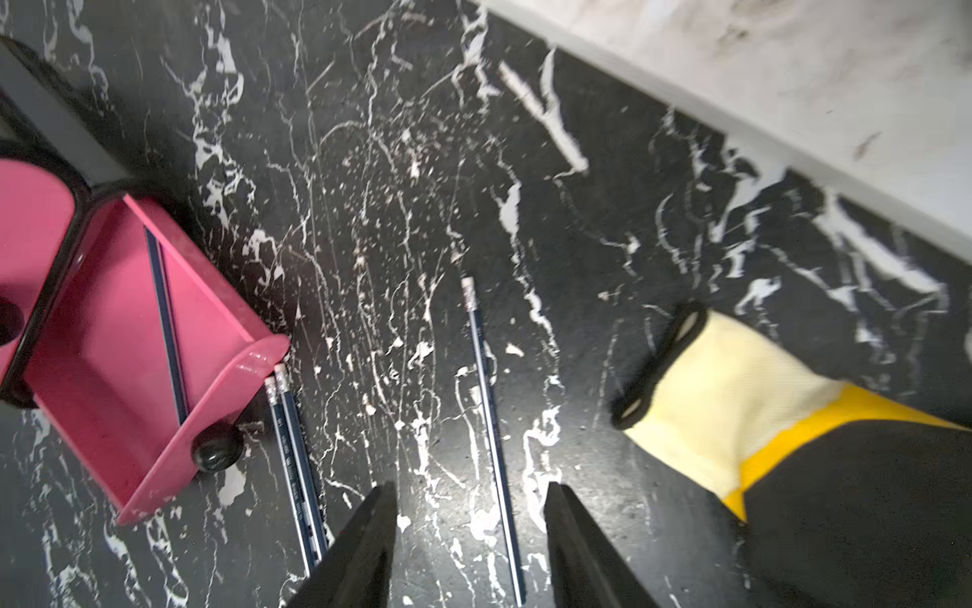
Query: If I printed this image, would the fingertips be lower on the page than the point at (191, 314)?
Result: Yes.
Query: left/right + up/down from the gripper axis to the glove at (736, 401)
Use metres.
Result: Right by 0.131 m, down by 0.026 m.
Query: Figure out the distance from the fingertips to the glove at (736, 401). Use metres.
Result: 0.151 m.
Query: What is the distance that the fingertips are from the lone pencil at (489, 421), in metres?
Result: 0.116 m.
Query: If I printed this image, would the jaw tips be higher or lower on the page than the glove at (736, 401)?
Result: Lower.
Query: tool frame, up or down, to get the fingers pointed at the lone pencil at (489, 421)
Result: Down.
